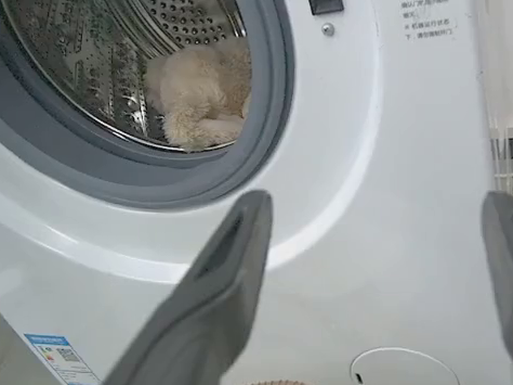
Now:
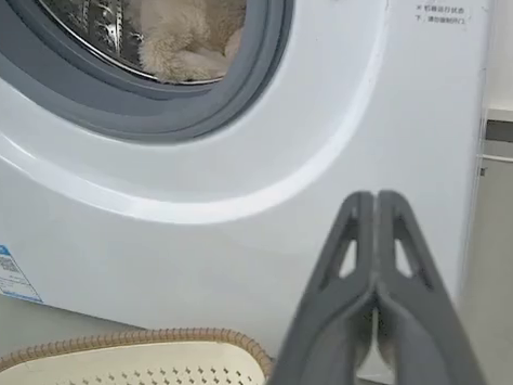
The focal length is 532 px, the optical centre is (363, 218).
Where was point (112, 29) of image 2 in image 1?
[137, 116]
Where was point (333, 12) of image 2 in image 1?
[331, 49]
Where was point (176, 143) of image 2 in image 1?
[208, 204]
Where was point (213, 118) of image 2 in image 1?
[238, 173]
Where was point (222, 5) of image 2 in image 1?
[233, 72]
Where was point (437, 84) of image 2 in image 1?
[441, 95]
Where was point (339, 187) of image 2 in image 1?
[365, 218]
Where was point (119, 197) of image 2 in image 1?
[162, 268]
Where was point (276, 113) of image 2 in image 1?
[294, 156]
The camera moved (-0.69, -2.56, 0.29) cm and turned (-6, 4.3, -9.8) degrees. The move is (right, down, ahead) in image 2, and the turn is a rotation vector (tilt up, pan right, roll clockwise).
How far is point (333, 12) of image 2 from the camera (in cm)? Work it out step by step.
Same point in image 1: (331, 49)
Lens distortion: small
Corrected for the turn = (331, 49) rotated by (6, -4.3, 9.8) degrees = (324, -22)
Parallax in y = -22 - 12 = -34 px
Pixels from centre = -22 - 218 = -240 px
Depth = (focal length * move down - pixels from centre * move ahead) / parallax = (532 * (-2.56) - (-240) * 0.29) / (-34) = (-1361.92 - (-69.6)) / (-34) = -1292.32 / (-34) = 38.0 cm
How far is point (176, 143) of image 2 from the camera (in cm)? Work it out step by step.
Same point in image 1: (208, 204)
Lens distortion: small
Corrected for the turn = (208, 204) rotated by (6, -4.3, 9.8) degrees = (172, 116)
Parallax in y = 116 - 143 = -27 px
Pixels from centre = 116 - 218 = -102 px
Depth = (focal length * move down - pixels from centre * move ahead) / parallax = (532 * (-2.56) - (-102) * 0.29) / (-27) = (-1361.92 - (-29.58)) / (-27) = -1332.34 / (-27) = 49.3 cm
